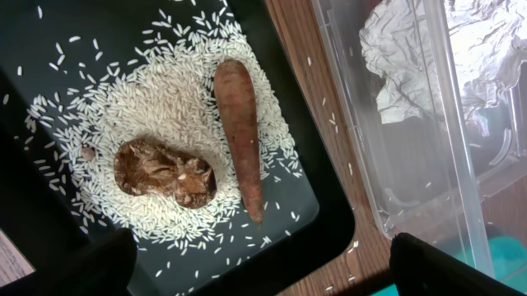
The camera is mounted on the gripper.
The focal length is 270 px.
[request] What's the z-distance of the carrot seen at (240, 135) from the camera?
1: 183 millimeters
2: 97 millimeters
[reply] 1: 183 millimeters
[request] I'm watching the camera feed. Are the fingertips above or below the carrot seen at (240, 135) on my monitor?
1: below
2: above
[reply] 1: below
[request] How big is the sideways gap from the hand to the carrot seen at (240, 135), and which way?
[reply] 16 millimeters left
